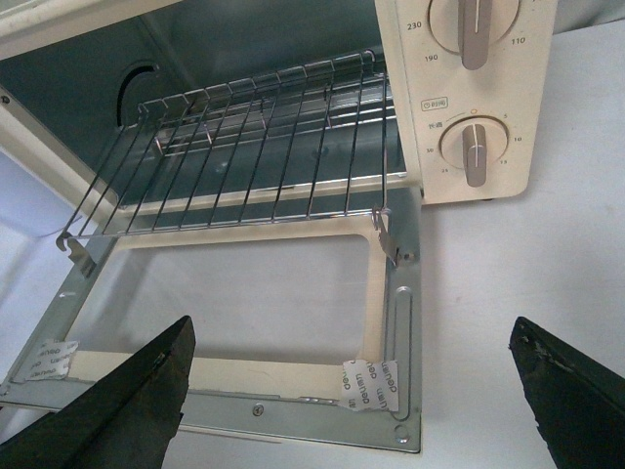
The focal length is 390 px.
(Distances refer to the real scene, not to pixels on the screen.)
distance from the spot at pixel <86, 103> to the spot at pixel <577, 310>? 392 mm
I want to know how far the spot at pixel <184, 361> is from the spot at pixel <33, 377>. 241 mm
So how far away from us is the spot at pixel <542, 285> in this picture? 238 mm
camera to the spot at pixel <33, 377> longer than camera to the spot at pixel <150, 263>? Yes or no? no
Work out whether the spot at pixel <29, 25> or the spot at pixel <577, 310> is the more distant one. the spot at pixel <577, 310>
